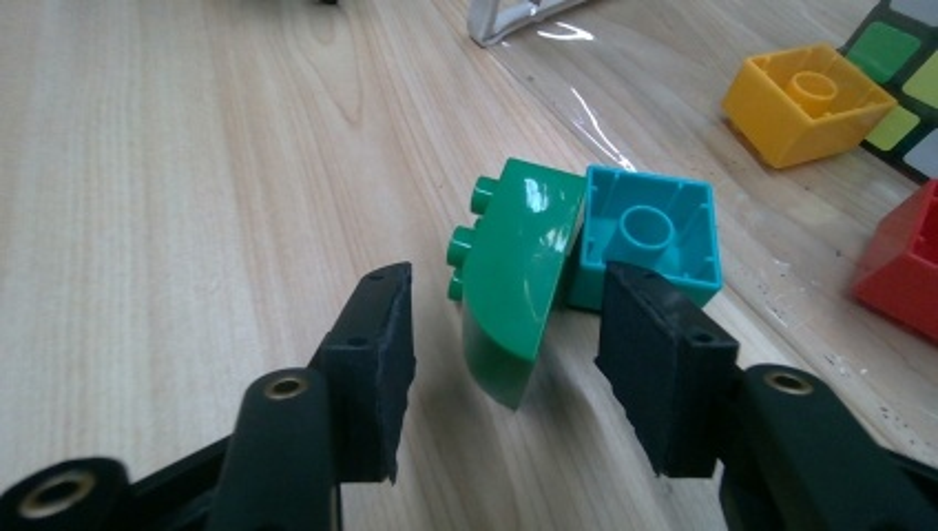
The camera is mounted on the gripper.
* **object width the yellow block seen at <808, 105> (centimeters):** 4.3
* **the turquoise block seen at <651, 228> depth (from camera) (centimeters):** 11.9
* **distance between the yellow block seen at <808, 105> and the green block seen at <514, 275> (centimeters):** 11.4
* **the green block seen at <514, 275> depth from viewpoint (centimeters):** 9.8
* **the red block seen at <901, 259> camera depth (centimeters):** 11.2
